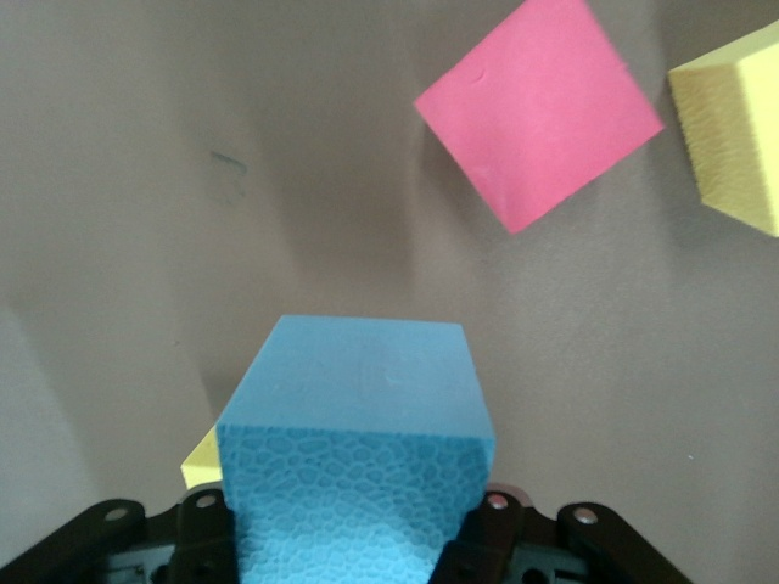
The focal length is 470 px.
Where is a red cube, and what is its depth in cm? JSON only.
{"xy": [539, 110], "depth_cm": 15.5}
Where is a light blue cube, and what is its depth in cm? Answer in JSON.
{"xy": [359, 426], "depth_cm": 10.0}
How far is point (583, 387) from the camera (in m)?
0.257
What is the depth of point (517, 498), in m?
0.118
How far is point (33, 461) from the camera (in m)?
0.356
